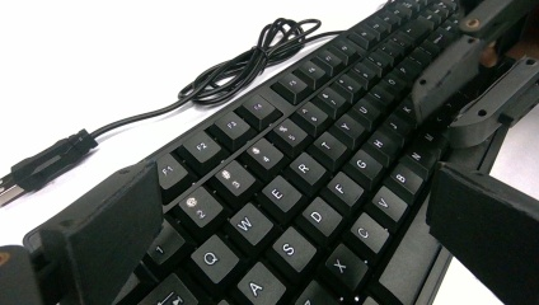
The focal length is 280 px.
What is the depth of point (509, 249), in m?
0.06
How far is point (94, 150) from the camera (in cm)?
14.0
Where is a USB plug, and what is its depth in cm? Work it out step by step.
Location: (43, 167)
Opposite edges: (37, 154), (51, 179)
Apparent size = √((51 − 37)² + (179 − 154)²) = 29 px
Real size ≈ 1.3 cm
Distance = focal length × real size ÷ apparent size = 280 × 1.3 ÷ 29 = 12.6 cm
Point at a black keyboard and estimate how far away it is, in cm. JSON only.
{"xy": [294, 177], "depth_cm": 12.6}
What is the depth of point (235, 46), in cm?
20.7
